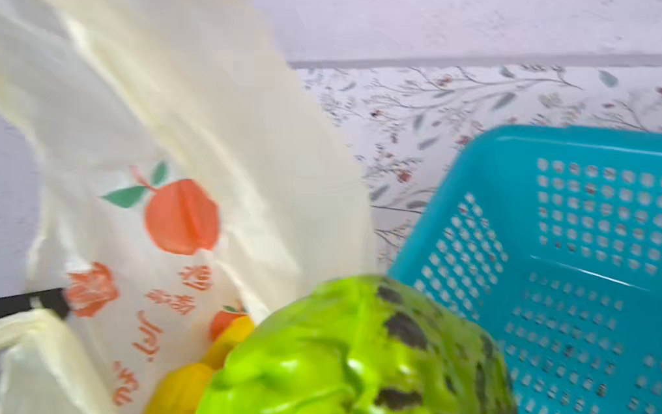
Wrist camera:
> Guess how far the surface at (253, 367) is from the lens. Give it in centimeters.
around 7.3 centimeters
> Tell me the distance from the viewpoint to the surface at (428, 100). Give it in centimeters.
around 55.7 centimeters
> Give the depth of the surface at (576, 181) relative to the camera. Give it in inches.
around 11.6 inches
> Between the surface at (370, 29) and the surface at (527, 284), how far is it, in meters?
around 0.450 meters
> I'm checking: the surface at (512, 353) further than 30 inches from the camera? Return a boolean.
false
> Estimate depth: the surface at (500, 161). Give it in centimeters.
around 31.7 centimeters
